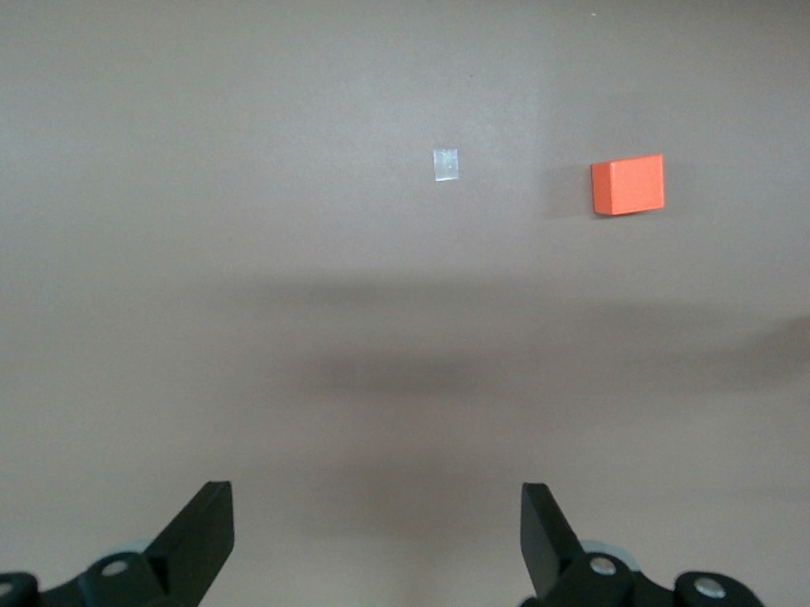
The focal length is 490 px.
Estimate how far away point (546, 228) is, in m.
0.51
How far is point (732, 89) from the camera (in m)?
0.48
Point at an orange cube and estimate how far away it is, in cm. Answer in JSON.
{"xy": [628, 186], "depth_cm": 45.2}
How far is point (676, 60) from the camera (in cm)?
47.3
